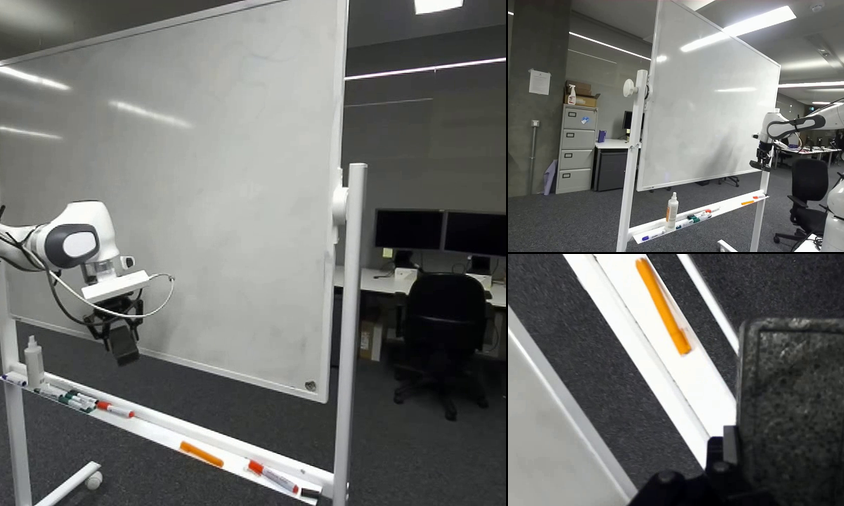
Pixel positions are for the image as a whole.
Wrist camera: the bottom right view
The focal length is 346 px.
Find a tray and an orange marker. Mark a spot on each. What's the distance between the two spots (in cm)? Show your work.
Tray: at (703, 383), depth ≈ 50.3 cm
Orange marker: at (662, 305), depth ≈ 47.0 cm
Gap in the image plane ≈ 11.7 cm
Depth gap = 50.3 - 47.0 = 3.3 cm
Straight-line distance = √(gap in the image plane² + depth gap²) = √(11.7² + 3.3²) = 12.2 cm
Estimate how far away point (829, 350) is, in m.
0.14
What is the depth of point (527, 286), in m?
1.35
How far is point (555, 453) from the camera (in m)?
0.27
